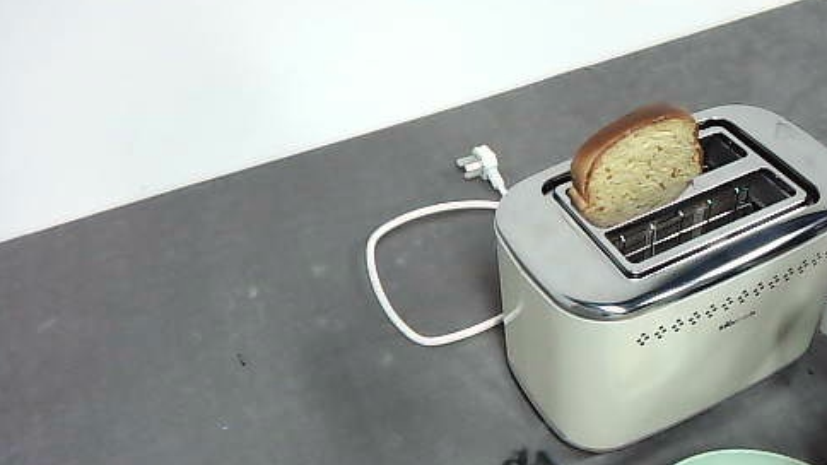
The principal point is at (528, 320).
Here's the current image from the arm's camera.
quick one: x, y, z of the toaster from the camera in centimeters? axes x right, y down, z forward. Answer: (7.4, -0.1, 48.7)
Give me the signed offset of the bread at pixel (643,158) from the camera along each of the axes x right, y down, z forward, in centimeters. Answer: (8.0, -11.3, 53.8)
